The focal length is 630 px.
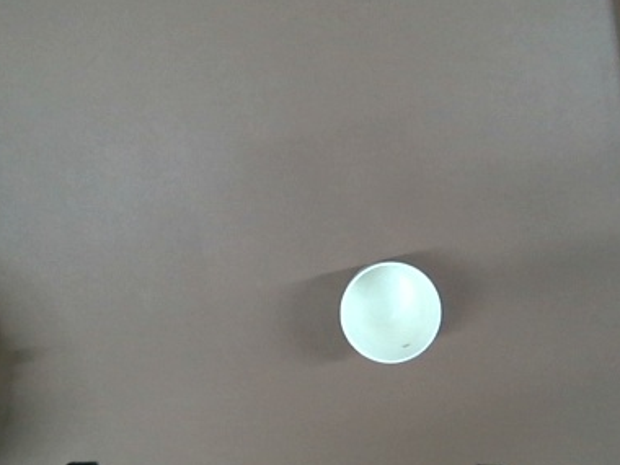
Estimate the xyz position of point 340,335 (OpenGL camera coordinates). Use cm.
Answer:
(2.7, -9.2, -56.0)

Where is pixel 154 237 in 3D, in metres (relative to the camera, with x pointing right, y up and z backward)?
(-0.135, -0.005, -0.555)

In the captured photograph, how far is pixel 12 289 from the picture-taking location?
560mm

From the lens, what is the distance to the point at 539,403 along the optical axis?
563 millimetres

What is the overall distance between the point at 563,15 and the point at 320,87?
214 mm

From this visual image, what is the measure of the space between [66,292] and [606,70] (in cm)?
50.6

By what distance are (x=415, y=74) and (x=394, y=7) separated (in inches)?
2.28

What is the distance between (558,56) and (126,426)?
50.0cm

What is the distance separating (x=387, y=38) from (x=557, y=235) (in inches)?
8.88

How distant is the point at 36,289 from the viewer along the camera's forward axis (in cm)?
56.0

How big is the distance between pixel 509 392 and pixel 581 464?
99 millimetres

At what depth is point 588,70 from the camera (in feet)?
1.765

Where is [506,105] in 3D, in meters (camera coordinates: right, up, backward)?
(0.168, 0.109, -0.541)

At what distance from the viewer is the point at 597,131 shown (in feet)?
1.778

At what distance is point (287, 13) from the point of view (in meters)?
0.537

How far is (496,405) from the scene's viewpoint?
0.564m

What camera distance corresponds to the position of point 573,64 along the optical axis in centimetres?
53.8

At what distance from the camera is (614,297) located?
55.4 centimetres
